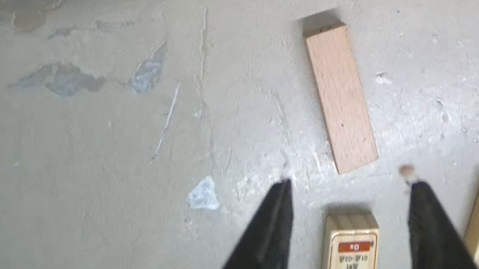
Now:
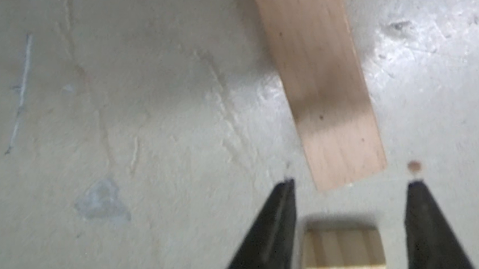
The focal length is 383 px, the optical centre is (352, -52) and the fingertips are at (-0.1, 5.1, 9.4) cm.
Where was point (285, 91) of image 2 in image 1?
[321, 113]
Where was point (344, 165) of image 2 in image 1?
[354, 155]
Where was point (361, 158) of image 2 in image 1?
[364, 151]
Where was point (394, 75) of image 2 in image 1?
[380, 104]
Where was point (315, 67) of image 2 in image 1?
[339, 96]
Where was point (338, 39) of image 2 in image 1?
[352, 78]
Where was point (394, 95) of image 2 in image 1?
[380, 117]
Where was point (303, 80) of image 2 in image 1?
[333, 104]
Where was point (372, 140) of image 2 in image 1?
[370, 139]
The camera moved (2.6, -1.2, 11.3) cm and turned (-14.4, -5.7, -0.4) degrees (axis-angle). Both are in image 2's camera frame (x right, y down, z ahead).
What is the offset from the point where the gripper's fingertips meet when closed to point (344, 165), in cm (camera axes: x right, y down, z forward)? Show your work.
In image 1: (354, 155)
Lens distortion: small
Without the rotation = (354, 155) rotated by (14.4, 5.7, 0.4) degrees = (389, 44)
Disparity in y = 44 - 165 = -121 px
Pixels from centre = 44 - (-52) = 96 px
Depth = (focal length * move down - pixels from centre * move ahead) / disparity = (383 * (-1.2) - 96 * 11.3) / (-121) = (-459.6 - 1084.8) / (-121) = -1544.4 / (-121) = 12.8 cm
Right of the camera: about -0.2 cm
Down from the camera: about 6.9 cm
From the fingertips = (right, down, depth) - fingertips = (-0.2, 6.9, 12.8) - (-0.1, 5.1, 9.4) = (-0.1, 1.8, 3.4) cm
Between the fingers? no
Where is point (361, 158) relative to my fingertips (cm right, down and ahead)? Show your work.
In image 1: (364, 151)
Lens distortion: small
Without the rotation = (364, 151) rotated by (14.4, 5.7, 0.4) degrees = (399, 41)
Disparity in y = 41 - 158 = -117 px
Pixels from centre = 41 - (-52) = 93 px
Depth = (focal length * move down - pixels from centre * move ahead) / disparity = (383 * (-1.2) - 93 * 11.3) / (-117) = (-459.6 - 1050.9) / (-117) = -1510.5 / (-117) = 12.9 cm
Right of the camera: about 0.3 cm
Down from the camera: about 6.7 cm
From the fingertips = (right, down, depth) - fingertips = (0.3, 6.7, 12.9) - (-0.1, 5.1, 9.4) = (0.4, 1.6, 3.5) cm
Between the fingers? no
